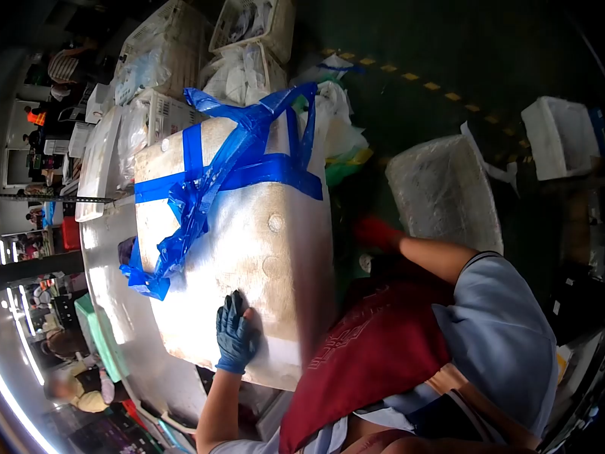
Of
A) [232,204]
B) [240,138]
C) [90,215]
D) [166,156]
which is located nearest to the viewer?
[240,138]

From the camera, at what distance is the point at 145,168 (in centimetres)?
47.0

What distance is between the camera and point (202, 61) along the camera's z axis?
0.991 meters

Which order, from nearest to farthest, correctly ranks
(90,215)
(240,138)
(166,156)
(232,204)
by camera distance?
(240,138)
(232,204)
(166,156)
(90,215)

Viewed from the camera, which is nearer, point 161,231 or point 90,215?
point 161,231

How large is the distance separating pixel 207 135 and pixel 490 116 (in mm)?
1521

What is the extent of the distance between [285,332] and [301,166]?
30.4 cm

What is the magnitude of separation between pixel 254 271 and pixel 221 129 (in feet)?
0.887

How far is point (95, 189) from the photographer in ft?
2.410

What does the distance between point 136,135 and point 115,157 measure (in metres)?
0.186

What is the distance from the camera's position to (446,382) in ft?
0.406

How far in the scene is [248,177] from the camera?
381 millimetres

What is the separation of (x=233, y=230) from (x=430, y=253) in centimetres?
36.2

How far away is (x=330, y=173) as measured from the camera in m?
1.046

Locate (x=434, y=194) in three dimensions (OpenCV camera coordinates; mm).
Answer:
(694, -167, 1067)

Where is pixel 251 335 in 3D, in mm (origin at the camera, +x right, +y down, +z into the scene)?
(-97, 208, 403)

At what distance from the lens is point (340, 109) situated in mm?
1075

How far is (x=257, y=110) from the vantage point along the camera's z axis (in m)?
0.348

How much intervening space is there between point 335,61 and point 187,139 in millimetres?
1236

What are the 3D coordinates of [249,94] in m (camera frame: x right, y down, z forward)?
(-0.250, -0.634, 0.960)

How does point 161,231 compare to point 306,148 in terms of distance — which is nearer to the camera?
point 306,148

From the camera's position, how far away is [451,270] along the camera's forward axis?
334 millimetres
